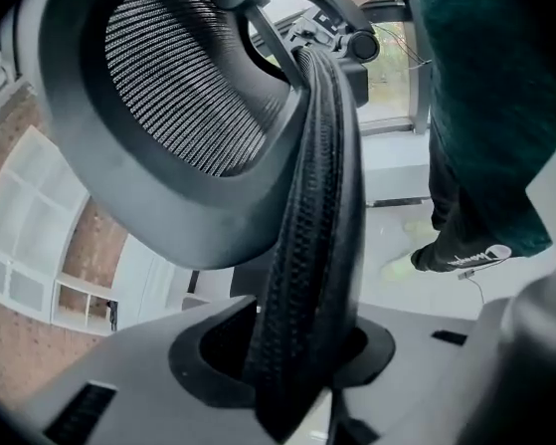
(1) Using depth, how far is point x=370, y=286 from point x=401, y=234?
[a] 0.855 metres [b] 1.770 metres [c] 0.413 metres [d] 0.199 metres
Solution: c
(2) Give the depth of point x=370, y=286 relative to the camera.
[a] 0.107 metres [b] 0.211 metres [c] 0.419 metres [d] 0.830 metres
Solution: d
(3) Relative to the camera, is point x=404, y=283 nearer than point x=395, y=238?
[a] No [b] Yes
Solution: b
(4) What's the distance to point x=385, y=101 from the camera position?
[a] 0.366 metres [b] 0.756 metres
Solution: b
